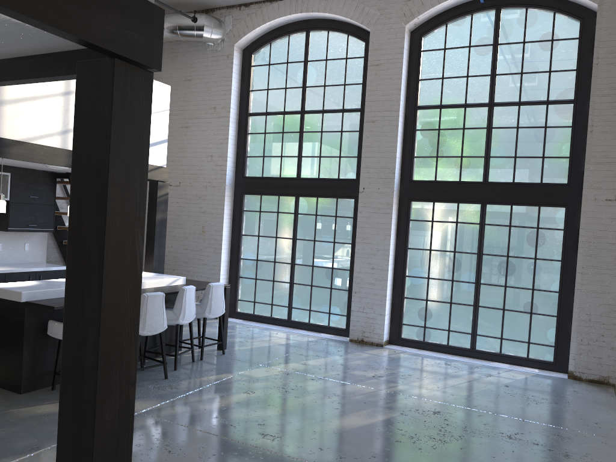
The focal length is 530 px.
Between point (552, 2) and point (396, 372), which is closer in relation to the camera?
point (396, 372)

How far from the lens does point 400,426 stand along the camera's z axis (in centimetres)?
477

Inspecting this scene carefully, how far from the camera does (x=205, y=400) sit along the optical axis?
16.7 ft

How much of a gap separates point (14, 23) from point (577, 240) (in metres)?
7.02

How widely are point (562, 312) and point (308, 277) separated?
3820 mm

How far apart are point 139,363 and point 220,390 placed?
1.33m

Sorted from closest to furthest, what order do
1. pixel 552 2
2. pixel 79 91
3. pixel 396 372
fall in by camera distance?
pixel 79 91 < pixel 396 372 < pixel 552 2

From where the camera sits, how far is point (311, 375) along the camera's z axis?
621 cm

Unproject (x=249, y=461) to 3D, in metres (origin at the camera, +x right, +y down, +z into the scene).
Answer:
(-0.42, 1.62, 3.88)

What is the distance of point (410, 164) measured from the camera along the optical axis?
8.02 m

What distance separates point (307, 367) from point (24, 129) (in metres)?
4.08

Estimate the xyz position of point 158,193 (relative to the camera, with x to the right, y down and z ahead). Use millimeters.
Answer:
(-2009, -616, 7167)

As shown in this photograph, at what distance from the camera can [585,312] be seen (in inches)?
265

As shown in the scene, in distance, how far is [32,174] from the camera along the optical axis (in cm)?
769

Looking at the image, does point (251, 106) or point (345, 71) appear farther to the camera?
point (251, 106)

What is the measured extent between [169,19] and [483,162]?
223 inches

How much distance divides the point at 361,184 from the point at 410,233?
3.45 feet

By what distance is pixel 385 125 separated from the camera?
7.93m

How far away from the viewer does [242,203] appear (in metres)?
9.39

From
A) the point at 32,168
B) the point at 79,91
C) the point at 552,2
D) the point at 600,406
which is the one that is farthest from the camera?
the point at 32,168

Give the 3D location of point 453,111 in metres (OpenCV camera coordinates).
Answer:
(2.12, -1.87, 7.80)

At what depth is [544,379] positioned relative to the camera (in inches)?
263
